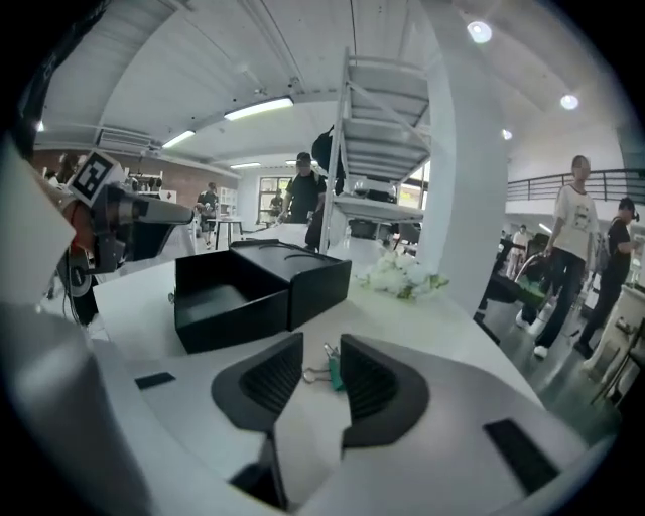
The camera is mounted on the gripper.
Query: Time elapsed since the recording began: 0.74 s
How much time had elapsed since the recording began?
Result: A total of 0.74 s had elapsed since the recording began.
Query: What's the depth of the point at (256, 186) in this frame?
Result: 4681 millimeters.
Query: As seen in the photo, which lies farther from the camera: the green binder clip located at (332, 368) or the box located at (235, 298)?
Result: The box.
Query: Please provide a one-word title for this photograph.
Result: Robotics
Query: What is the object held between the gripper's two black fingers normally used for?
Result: Holding sheets of paper together
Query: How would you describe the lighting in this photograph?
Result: The room is brightly lit by ceiling lights.
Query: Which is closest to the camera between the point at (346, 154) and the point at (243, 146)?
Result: The point at (346, 154).
